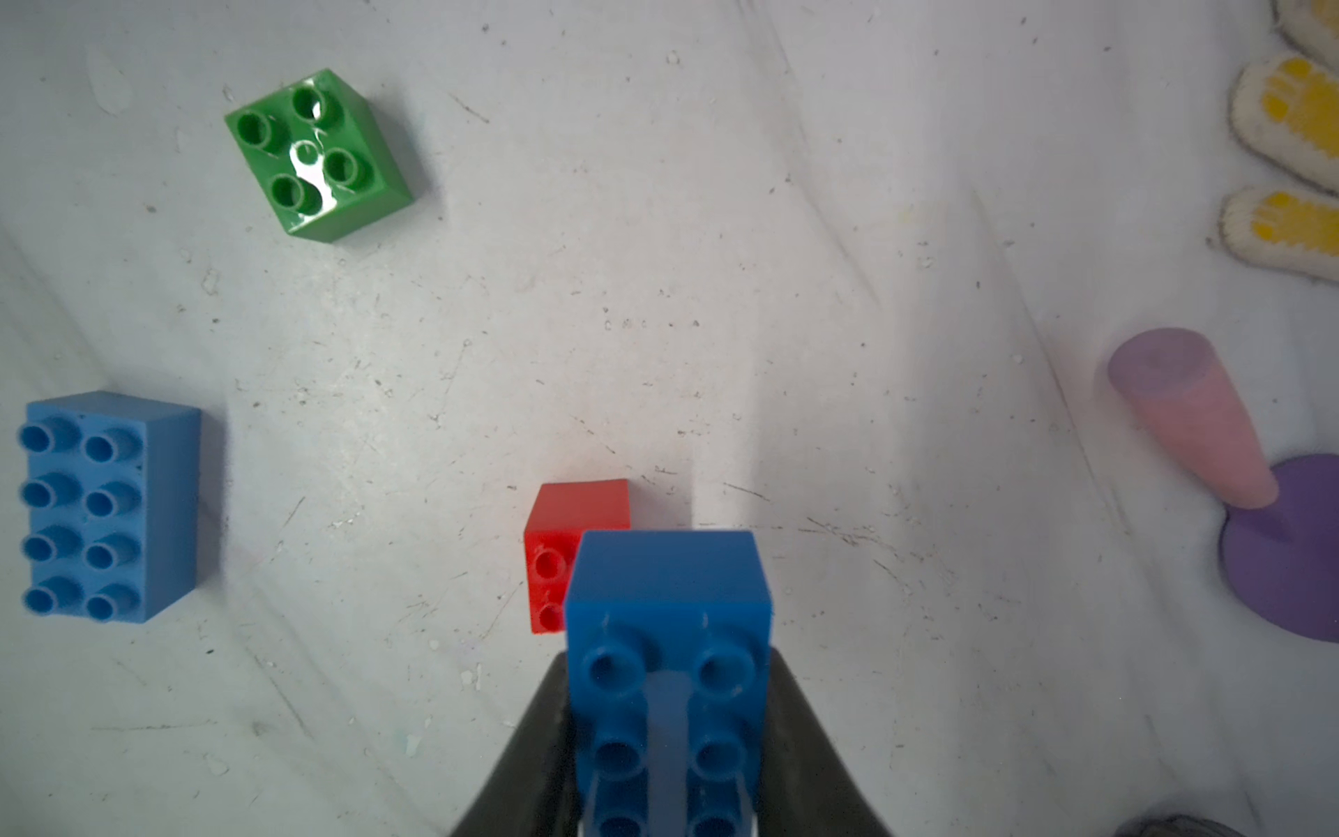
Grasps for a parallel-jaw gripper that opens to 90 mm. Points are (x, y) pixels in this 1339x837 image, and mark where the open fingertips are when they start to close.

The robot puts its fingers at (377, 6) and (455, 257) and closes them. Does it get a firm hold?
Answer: No

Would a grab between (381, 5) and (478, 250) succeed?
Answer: No

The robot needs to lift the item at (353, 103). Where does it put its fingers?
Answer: [[253, 206], [417, 129]]

